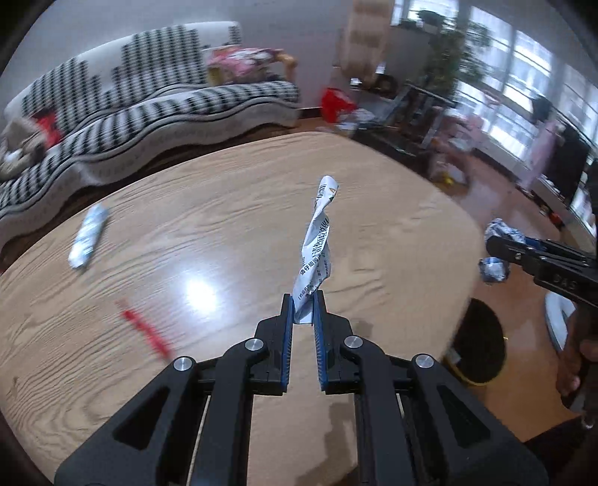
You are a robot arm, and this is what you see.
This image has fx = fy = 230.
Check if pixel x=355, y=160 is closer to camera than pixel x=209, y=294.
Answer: no
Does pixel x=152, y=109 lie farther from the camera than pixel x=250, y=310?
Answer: yes
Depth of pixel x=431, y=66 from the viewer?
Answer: 155.6 centimeters.
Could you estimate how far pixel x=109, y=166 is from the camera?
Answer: It's roughly 56.4 centimeters from the lens.
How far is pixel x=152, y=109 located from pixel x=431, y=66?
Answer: It's about 249.7 centimeters.
